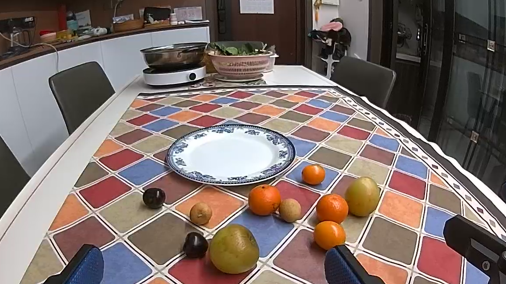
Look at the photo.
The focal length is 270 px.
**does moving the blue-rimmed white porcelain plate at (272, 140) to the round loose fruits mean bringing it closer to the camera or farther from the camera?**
Closer.

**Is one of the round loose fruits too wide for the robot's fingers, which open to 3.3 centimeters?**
Yep.

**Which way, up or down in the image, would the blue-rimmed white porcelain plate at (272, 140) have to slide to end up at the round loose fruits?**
Down.

